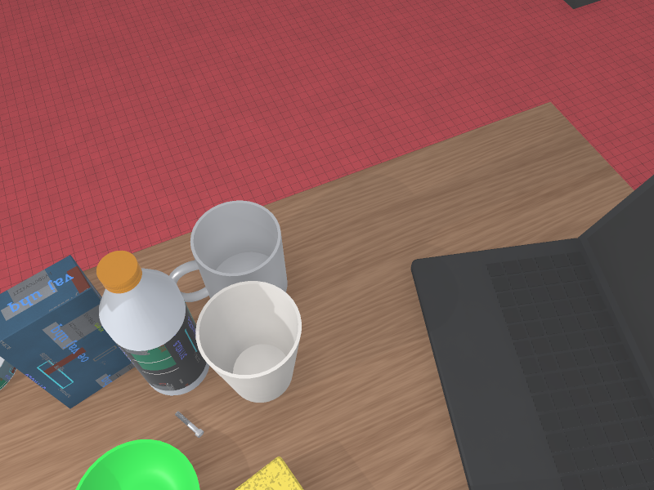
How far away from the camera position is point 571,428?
54.4 centimetres

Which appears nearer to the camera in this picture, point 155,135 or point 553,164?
point 553,164

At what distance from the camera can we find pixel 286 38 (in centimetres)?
206.0

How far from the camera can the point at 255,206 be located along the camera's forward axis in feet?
1.896

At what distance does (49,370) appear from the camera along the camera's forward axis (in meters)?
0.500

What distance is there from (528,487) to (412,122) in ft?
4.795

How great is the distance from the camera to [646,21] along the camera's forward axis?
2.105 m

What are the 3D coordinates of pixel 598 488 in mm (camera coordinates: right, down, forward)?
(245, 220, 514)

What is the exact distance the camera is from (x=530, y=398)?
0.559m

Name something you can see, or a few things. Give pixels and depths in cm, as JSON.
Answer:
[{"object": "bolt", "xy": [190, 425], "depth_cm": 55.2}, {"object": "mug", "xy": [235, 249], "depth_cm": 64.9}]

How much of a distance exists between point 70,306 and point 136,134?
1.468 m

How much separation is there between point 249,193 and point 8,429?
1180 mm

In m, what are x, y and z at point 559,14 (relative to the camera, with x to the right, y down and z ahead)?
(0.871, -0.864, 2.129)

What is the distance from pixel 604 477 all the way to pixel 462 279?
231 millimetres

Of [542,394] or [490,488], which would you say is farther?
[542,394]

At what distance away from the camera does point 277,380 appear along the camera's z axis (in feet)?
1.674

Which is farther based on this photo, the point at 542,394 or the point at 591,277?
the point at 591,277

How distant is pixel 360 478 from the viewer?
0.531 meters
